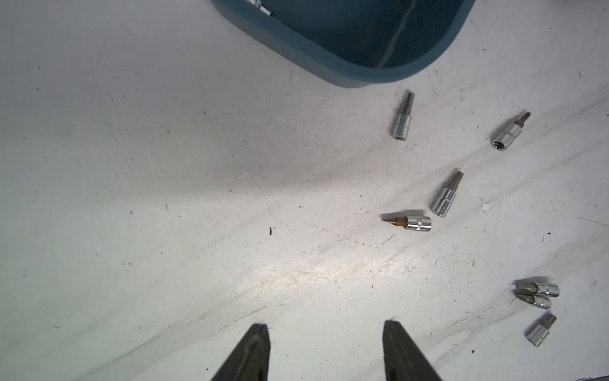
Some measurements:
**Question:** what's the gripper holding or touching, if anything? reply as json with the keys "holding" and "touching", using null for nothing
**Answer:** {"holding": null, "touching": null}

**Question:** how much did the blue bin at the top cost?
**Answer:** can't tell from the photo

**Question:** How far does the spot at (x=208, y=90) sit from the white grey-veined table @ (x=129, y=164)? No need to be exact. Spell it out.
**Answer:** seven centimetres

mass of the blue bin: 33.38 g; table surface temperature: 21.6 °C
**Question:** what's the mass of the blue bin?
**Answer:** 33.38 g

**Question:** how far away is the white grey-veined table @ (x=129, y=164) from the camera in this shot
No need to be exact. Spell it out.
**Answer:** seventeen centimetres

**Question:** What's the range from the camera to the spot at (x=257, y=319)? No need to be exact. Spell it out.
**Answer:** twenty centimetres

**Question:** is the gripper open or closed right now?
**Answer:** open

